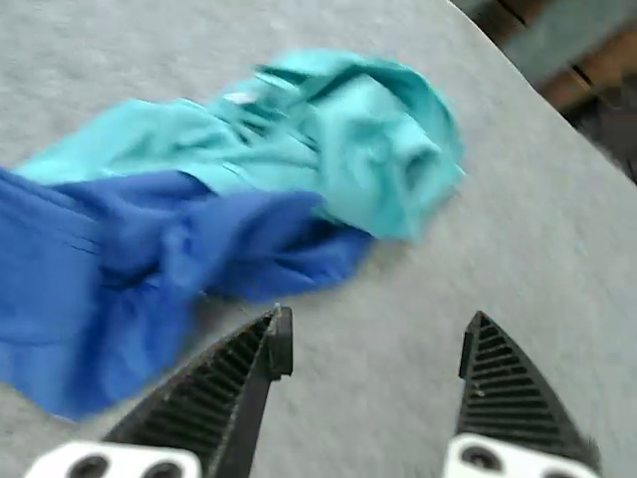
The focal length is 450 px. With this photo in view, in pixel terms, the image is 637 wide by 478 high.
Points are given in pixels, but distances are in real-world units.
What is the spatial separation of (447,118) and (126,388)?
0.280 meters

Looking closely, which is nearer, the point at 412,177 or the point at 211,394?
the point at 211,394

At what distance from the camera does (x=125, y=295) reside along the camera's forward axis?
27.5 cm

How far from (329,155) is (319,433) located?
0.182m

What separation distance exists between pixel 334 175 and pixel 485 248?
0.451ft

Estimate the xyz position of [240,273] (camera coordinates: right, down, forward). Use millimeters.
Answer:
(-43, 25, 286)

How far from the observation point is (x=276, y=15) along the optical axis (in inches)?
13.58

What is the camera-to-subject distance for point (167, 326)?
0.875 ft

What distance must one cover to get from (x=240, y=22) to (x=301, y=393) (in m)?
0.270

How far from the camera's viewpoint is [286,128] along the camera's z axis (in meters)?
0.312

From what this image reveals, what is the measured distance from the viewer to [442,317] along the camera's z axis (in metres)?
0.327

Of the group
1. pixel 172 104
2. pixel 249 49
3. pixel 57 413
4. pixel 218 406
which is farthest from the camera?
pixel 249 49

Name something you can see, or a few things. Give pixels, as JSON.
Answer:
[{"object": "blue shirt", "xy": [110, 259]}, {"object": "teal shirt", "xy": [338, 130]}]

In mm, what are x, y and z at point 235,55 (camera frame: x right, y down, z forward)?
(-53, -131, 333)

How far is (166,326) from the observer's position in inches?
10.50

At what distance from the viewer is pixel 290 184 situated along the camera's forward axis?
0.971ft

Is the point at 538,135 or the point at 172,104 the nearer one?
the point at 172,104

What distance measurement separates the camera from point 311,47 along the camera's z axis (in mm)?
346
